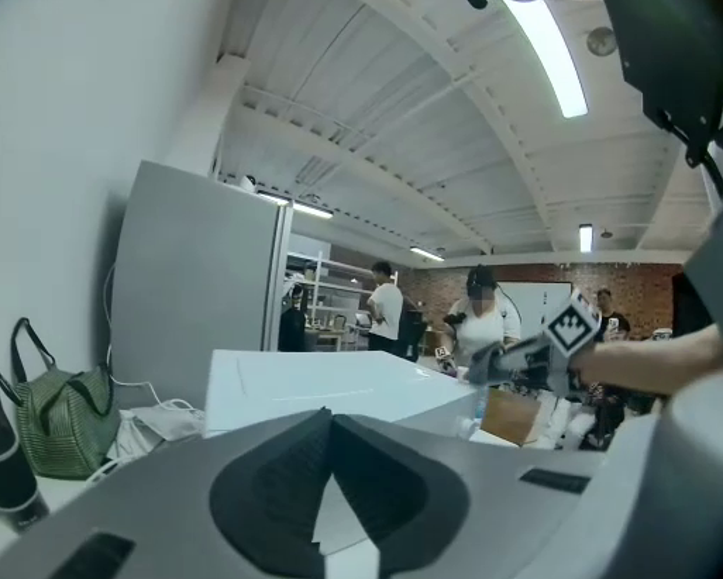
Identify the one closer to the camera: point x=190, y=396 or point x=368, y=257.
Point x=190, y=396
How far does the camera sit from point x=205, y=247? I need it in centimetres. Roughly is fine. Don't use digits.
Fifty-seven centimetres
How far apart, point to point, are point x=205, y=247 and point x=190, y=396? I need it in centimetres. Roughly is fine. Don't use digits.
Fifty-two centimetres
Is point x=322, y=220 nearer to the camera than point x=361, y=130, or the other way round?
Point x=361, y=130
